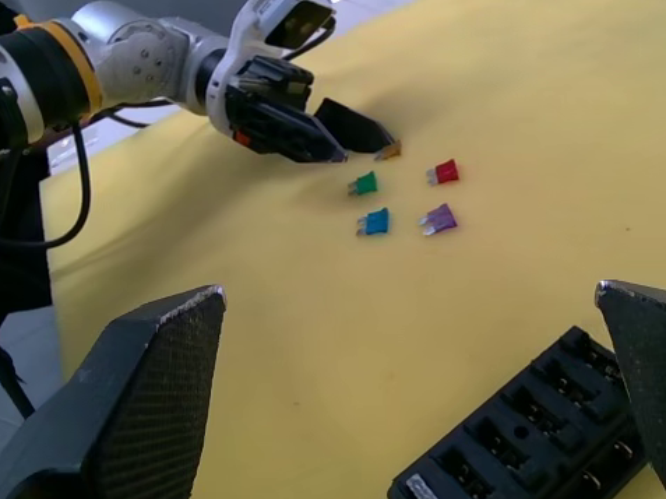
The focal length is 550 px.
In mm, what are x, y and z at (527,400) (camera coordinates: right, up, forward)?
(66, -51, 185)

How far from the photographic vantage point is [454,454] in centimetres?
17.9

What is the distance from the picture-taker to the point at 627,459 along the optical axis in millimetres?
169

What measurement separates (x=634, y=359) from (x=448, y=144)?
0.920ft

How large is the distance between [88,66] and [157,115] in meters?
0.199

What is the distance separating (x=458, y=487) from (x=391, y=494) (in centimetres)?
2.2

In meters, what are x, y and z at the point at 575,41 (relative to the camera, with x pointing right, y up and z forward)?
(0.180, 0.155, 0.398)

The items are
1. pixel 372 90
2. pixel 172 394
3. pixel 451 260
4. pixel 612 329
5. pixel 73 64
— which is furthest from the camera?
pixel 372 90

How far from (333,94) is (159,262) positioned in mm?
201

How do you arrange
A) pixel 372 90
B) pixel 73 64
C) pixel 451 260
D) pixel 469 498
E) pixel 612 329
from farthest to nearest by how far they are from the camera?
pixel 372 90 > pixel 73 64 > pixel 451 260 > pixel 469 498 > pixel 612 329

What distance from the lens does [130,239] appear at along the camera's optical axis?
15.62 inches

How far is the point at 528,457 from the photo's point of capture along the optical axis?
168 mm

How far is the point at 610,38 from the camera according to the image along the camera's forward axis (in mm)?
386

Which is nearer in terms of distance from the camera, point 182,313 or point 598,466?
point 182,313

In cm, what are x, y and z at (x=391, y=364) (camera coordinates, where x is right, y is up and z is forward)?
(2.6, -5.1, 24.8)

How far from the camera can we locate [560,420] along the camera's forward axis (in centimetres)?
17.4

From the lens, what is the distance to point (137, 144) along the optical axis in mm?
505

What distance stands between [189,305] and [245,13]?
319 mm

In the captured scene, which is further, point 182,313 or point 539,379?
point 539,379

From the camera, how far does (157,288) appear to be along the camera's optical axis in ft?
1.134

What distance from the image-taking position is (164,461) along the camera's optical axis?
0.242 ft

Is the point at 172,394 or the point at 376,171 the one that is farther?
the point at 376,171

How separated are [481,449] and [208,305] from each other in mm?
118
